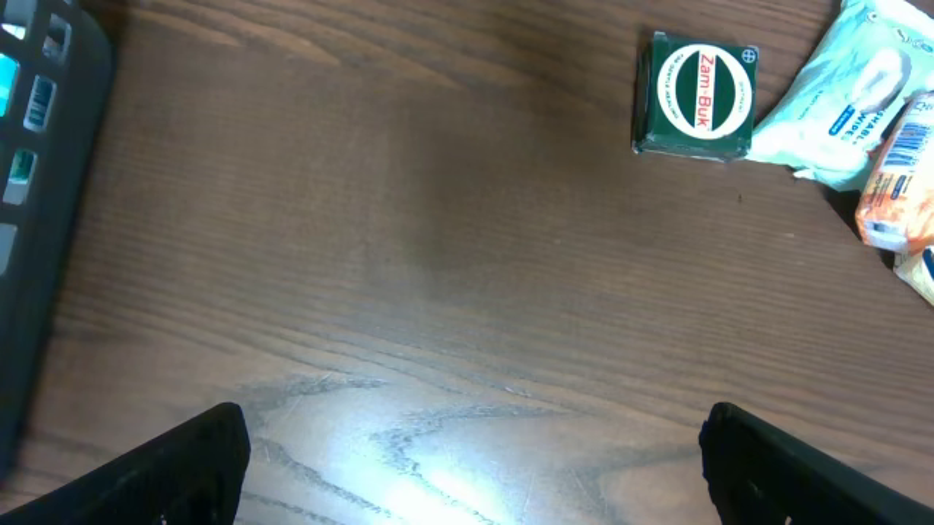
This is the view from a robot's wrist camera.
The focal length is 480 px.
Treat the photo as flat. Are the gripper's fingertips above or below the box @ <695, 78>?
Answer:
below
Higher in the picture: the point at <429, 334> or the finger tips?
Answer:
the point at <429, 334>
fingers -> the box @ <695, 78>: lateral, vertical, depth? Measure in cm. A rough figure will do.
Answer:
13 centimeters right, 5 centimeters up and 21 centimeters forward
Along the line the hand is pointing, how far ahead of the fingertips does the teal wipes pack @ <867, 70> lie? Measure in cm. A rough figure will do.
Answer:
21 centimeters
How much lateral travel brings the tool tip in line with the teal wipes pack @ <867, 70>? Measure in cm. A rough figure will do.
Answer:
22 centimeters right
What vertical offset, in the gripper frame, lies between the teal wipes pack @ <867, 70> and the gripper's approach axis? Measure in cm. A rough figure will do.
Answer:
5 centimeters up
